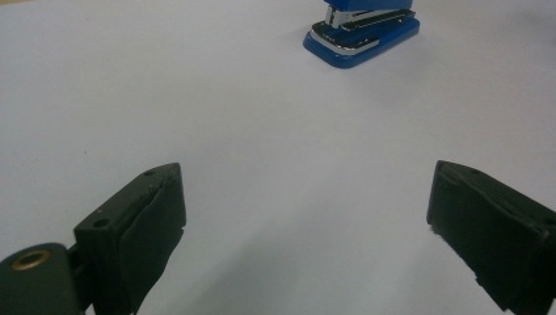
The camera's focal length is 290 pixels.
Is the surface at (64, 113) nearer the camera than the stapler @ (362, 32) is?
Yes.
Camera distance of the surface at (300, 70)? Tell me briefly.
Approximately 24.6cm.
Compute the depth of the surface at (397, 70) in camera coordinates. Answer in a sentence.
The depth is 25.9cm.
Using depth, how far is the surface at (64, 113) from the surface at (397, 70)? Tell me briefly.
About 26.8cm.
